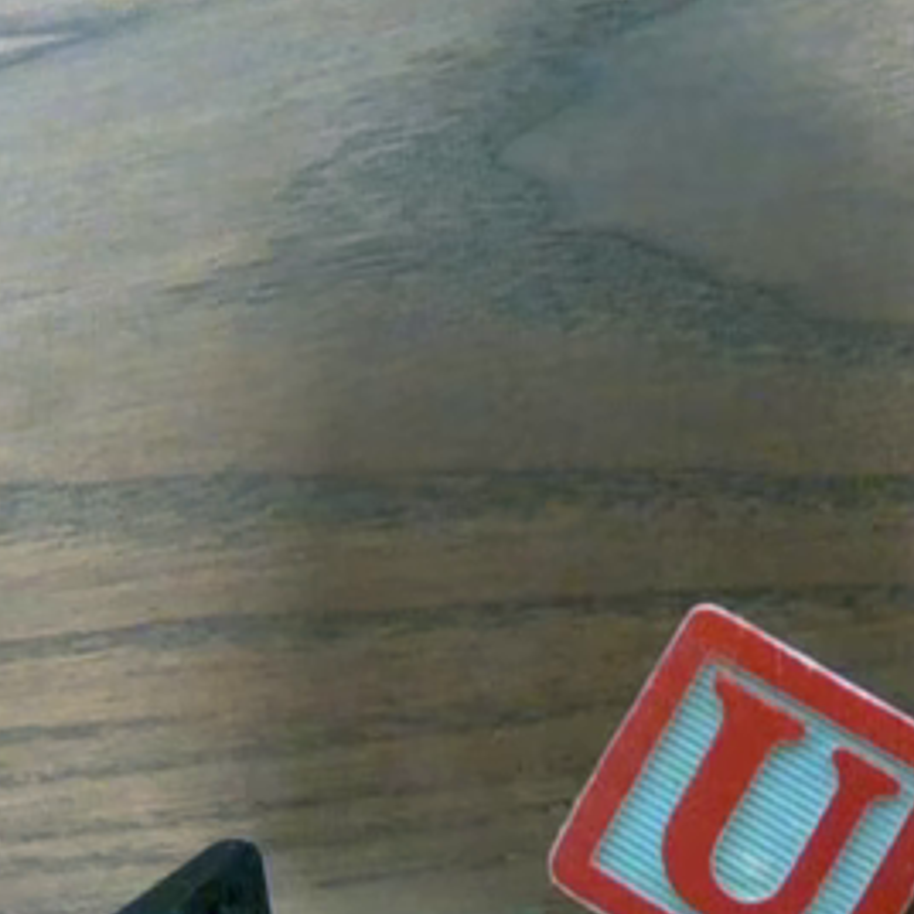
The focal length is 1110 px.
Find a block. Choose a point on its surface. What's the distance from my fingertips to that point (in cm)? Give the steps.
Where the fingertips would meet: pixel (596, 908), depth: about 9.5 cm
Block: pixel (772, 803), depth: about 10.1 cm
Forward = object depth - fingertip depth = 10.1 - 9.5 = 0.6 cm
Right of the fingertips: about 1.6 cm
Down from the fingertips: about -0.8 cm
Total distance = sqrt(forward^2 + right^2 + down^2) = sqrt(0.6^2 + 1.6^2 + (-0.8)^2) = 1.9 cm
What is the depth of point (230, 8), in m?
0.153
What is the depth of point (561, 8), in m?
0.146
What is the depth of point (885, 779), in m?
0.100
